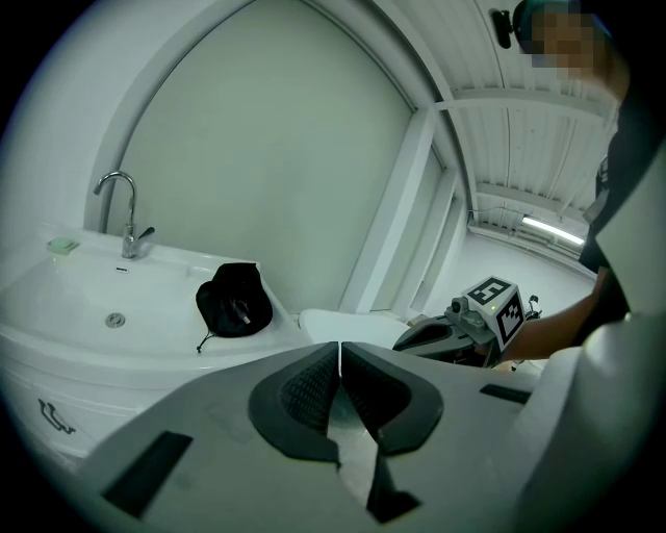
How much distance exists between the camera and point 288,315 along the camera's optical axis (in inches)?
16.47

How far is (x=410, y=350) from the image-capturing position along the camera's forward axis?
0.174 m

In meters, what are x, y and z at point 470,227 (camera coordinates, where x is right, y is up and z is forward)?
(3.064, 0.868, 2.805)

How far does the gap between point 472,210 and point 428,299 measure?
207.7 cm

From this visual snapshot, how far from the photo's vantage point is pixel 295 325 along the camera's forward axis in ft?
1.275

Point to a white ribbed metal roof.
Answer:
(541, 147)

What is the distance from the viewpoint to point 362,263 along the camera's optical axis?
48.19 inches

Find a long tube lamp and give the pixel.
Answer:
(554,230)

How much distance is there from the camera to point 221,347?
0.806ft

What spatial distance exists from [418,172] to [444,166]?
3.593ft

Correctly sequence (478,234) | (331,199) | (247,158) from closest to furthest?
(247,158)
(331,199)
(478,234)

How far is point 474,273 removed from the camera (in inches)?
112.60

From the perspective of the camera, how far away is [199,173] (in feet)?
1.533

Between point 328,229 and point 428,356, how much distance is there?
90.9 centimetres

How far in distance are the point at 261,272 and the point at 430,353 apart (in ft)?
2.720

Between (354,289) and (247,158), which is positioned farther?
(354,289)

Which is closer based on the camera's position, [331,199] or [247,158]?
[247,158]

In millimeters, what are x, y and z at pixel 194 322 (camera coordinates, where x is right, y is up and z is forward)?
(-311, -125, 272)

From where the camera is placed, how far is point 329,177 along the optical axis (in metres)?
0.853
